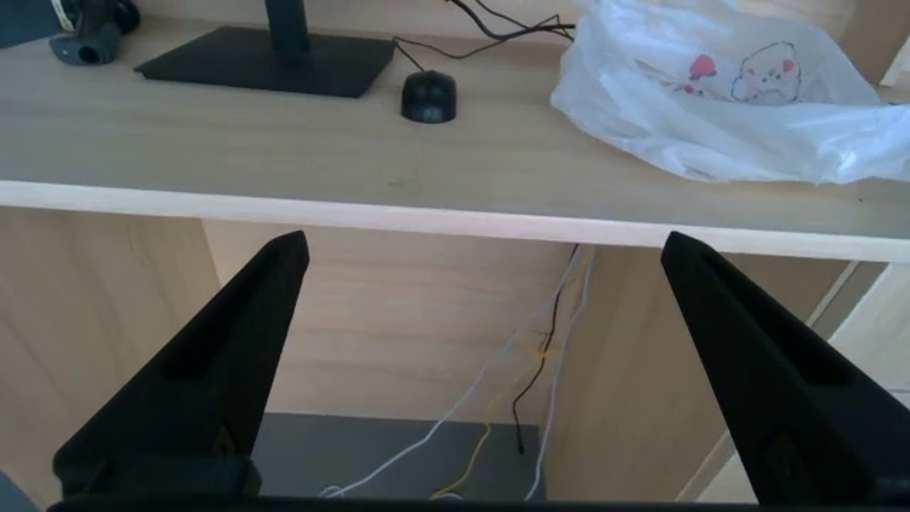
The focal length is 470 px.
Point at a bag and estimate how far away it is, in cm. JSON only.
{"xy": [750, 113], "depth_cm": 28.5}
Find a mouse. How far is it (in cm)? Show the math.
Pixel: (431, 90)
Opposite edges: (403, 97), (457, 97)
Apparent size = 457 - 403 = 54 px
Real size ≈ 4.6 cm
Depth = focal length * real size / apparent size = 470 * 4.6 / 54 = 40.0 cm
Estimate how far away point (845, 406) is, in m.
0.08
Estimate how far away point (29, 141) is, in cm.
32.2
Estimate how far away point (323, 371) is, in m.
1.03
